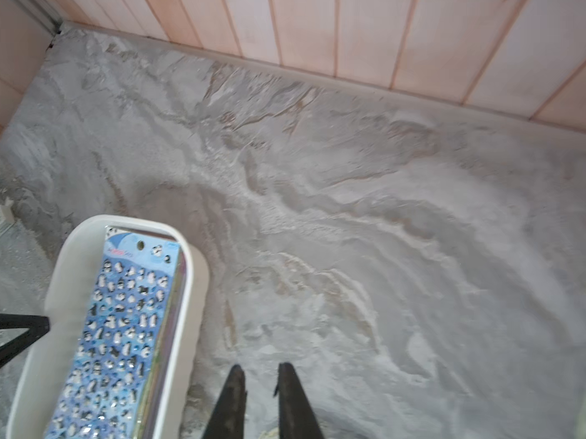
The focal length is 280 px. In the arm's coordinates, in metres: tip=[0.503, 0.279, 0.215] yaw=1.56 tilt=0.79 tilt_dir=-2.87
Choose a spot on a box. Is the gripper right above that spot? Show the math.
Box: at (192, 303)
Where the gripper would land: (321, 337)
Offset right in the image: about -0.119 m
Offset up in the image: about 0.029 m
Image right, in the arm's axes = (cos(yaw), sin(yaw)) = (cos(1.56), sin(1.56)) = (0.011, 1.000)
Image up, in the arm's axes = (-sin(yaw), cos(yaw)) = (-1.000, 0.011)
Move = offset right * image right + offset up * image up = -0.119 * (0.011, 1.000) + 0.029 * (-1.000, 0.011) = (-0.030, -0.119) m
New position = tip + move = (0.503, 0.279) + (-0.030, -0.119) = (0.473, 0.160) m
Distance to move = sqrt((-0.030)^2 + (-0.119)^2) = 0.123 m
Lined up (within 0.02 m)? 0.123 >= 0.02, so no
